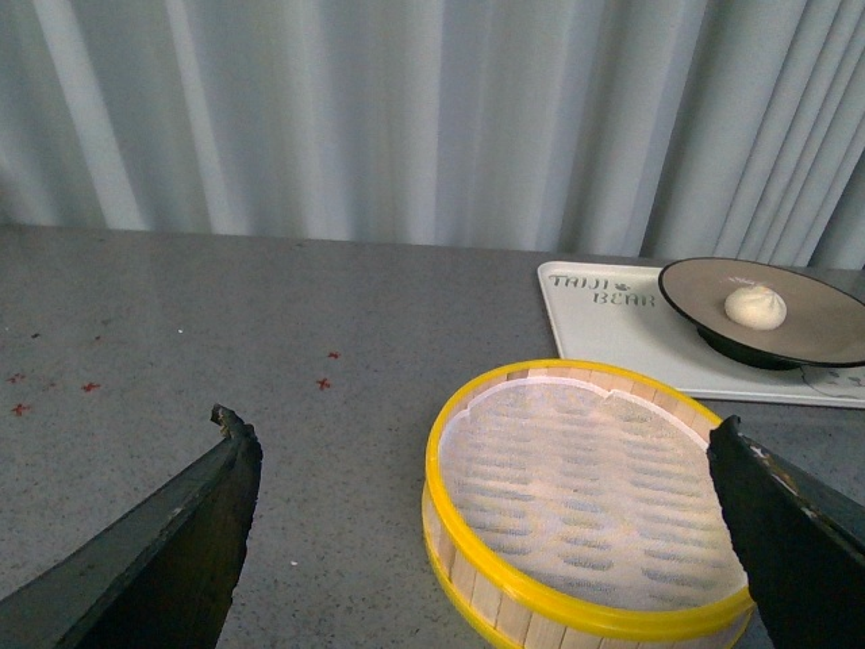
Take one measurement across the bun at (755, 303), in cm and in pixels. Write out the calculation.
Actual span ~ 4.8 cm
Edge pixels: (755, 285), (755, 329)
Span in pixels = 329 - 285 = 44 px
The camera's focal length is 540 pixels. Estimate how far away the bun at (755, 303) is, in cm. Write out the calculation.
Depth = focal length * actual span / span in pixels = 540 * 4.8 / 44 = 58.9 cm
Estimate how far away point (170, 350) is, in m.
0.543
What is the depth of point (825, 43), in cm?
61.4
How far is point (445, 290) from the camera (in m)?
0.683
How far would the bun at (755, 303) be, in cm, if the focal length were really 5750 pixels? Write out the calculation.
Depth = focal length * actual span / span in pixels = 5750 * 4.8 / 44 = 627.3 cm
